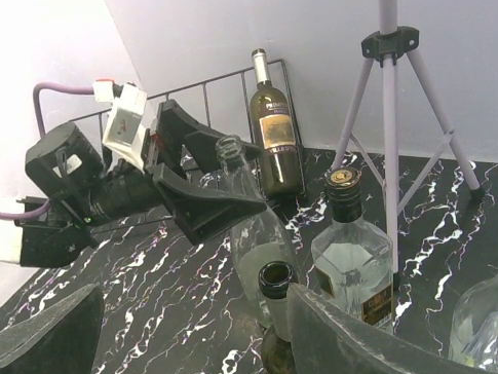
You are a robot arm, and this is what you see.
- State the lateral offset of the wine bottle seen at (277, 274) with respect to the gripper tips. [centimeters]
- Something like 6.0 centimeters to the right.
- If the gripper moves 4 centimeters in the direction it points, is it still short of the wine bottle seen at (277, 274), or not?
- Yes.
